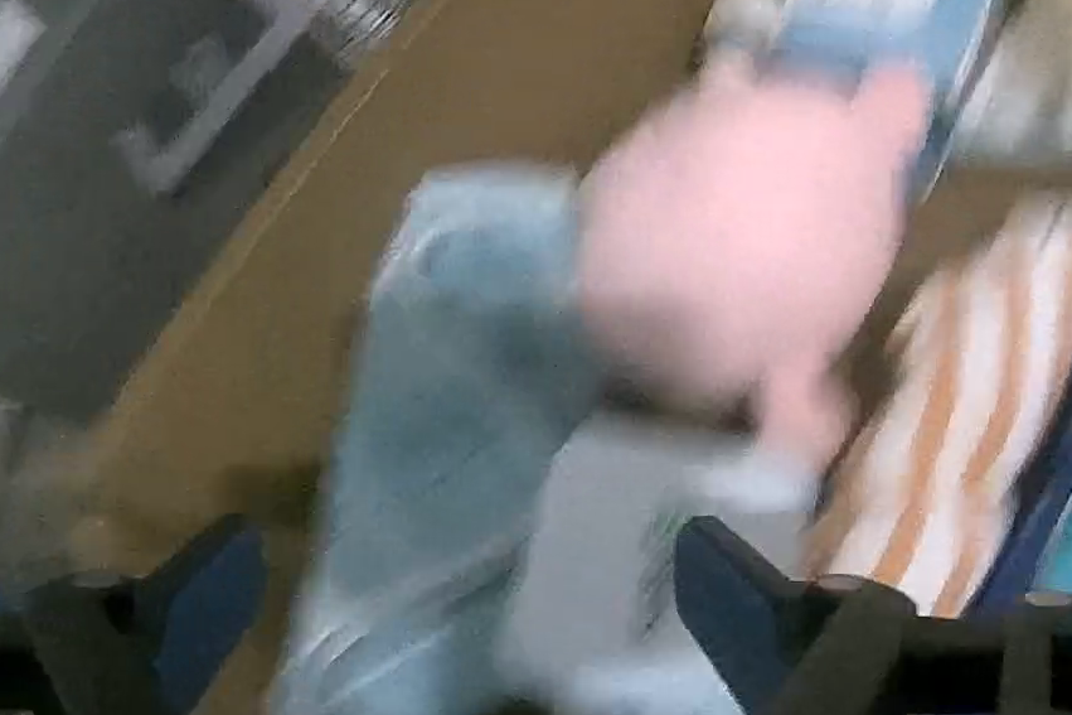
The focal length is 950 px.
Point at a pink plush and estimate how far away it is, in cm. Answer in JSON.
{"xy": [741, 225], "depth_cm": 22.6}
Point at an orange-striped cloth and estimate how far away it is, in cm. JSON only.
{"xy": [986, 344], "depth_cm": 20.9}
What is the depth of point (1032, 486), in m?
0.193
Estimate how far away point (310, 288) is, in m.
0.269
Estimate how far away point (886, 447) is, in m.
0.213
